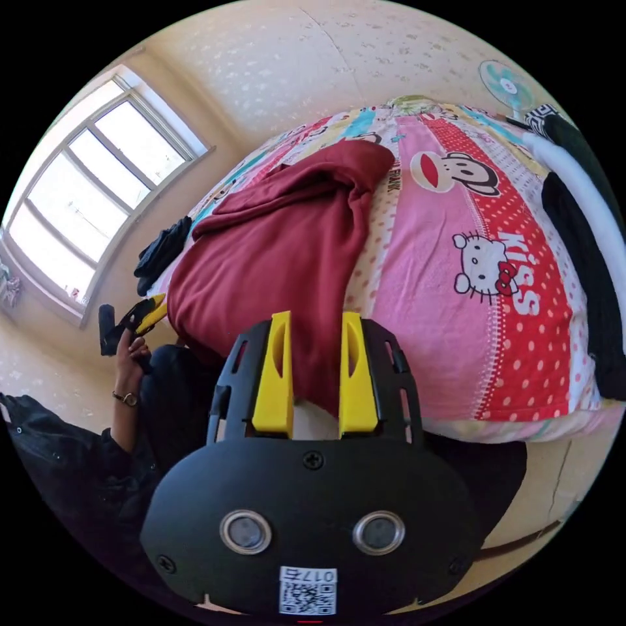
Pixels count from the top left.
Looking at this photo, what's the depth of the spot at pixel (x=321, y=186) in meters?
0.278

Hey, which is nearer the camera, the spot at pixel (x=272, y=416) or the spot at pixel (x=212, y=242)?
spot at pixel (x=272, y=416)

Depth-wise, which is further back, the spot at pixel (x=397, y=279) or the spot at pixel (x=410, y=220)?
spot at pixel (x=410, y=220)

